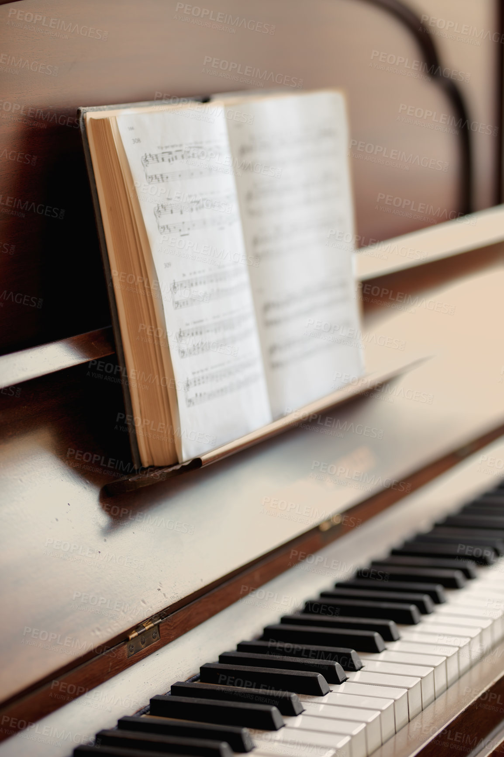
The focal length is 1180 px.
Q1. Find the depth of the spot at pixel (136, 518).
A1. Approx. 75.5 centimetres.

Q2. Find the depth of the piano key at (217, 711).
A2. Approx. 69.3 centimetres.

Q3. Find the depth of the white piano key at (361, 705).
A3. Approx. 70.5 centimetres.

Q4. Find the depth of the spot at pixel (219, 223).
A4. Approx. 76.2 centimetres.

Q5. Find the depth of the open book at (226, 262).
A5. Approx. 76.9 centimetres.

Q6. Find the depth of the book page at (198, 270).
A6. Approx. 74.8 centimetres.

